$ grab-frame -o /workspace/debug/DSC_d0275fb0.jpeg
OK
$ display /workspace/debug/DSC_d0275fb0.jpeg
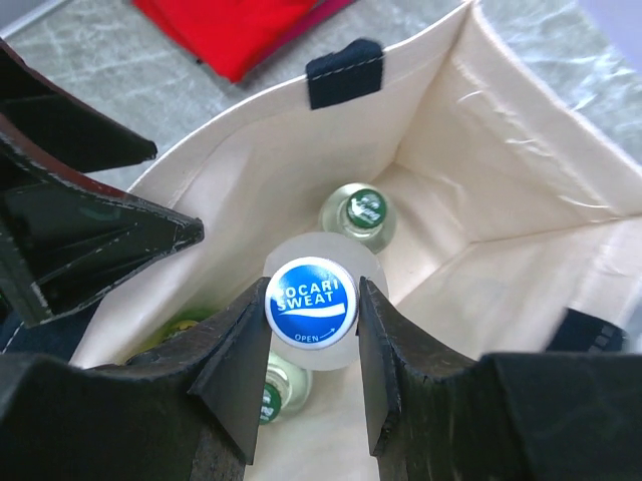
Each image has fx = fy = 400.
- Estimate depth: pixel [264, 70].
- 17.6 inches
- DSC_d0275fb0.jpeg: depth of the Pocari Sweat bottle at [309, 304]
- 4.9 inches
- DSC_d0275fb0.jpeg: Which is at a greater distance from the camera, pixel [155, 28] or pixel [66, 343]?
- pixel [155, 28]
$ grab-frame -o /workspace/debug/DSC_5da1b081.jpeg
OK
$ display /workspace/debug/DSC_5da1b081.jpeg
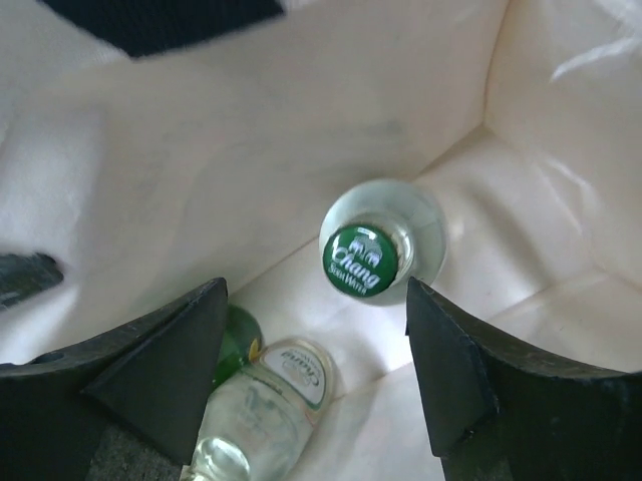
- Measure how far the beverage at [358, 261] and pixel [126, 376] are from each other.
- 3.2 inches
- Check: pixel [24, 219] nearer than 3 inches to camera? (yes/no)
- no
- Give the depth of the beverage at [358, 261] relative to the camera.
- 5.5 inches
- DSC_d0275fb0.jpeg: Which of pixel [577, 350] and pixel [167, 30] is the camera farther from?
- pixel [167, 30]
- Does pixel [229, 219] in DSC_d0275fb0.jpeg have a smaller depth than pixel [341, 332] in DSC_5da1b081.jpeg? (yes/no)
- yes
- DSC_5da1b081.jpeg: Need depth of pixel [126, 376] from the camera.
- 3.0 inches
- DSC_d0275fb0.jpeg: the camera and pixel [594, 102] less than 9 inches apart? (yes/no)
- no
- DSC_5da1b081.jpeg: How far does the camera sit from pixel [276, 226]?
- 10.2 inches
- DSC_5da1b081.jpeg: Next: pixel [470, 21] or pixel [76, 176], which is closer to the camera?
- pixel [470, 21]
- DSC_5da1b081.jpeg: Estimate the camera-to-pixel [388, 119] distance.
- 5.9 inches
